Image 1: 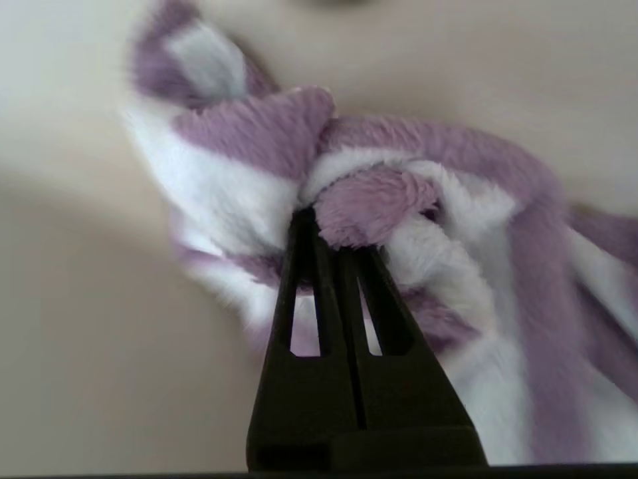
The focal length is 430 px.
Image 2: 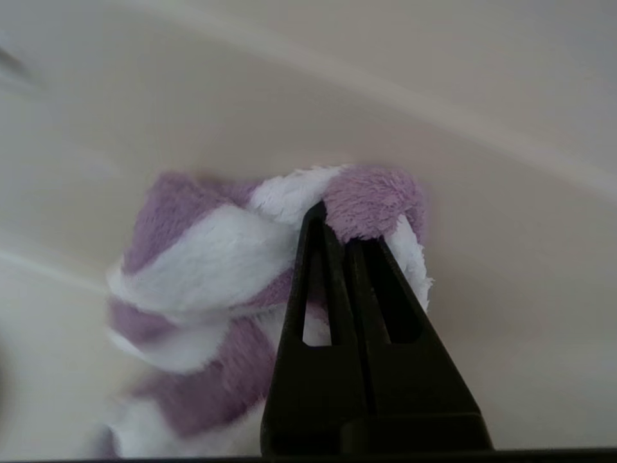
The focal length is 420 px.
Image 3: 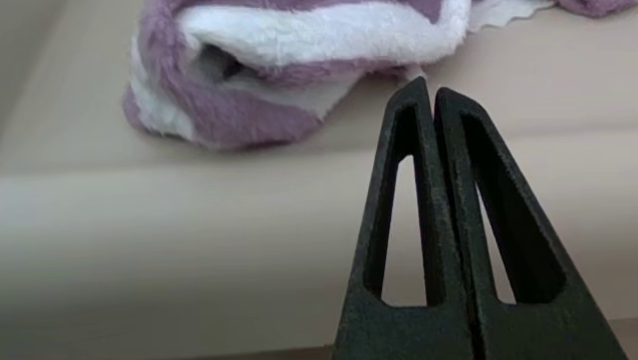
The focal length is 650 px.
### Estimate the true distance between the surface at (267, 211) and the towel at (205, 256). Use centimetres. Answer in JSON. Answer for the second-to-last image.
{"value_cm": 2.3}

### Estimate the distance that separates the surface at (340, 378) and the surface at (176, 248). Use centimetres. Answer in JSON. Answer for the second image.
{"value_cm": 7.5}

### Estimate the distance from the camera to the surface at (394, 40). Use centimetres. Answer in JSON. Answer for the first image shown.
{"value_cm": 18.8}

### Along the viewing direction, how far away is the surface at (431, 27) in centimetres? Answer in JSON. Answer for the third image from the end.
{"value_cm": 18.4}

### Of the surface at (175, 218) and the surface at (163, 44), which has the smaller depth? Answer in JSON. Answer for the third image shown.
{"value": "surface at (163, 44)"}

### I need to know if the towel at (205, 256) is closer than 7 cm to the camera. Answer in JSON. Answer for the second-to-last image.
{"value": false}

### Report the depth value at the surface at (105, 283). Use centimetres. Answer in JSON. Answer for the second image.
{"value_cm": 18.9}

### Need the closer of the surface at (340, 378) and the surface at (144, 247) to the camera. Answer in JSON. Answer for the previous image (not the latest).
{"value": "surface at (340, 378)"}

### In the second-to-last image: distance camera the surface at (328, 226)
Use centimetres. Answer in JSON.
{"value_cm": 11.7}

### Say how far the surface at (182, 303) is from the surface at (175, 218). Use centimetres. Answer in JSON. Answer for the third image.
{"value_cm": 3.1}

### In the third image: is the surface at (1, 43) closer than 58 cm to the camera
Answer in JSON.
{"value": true}

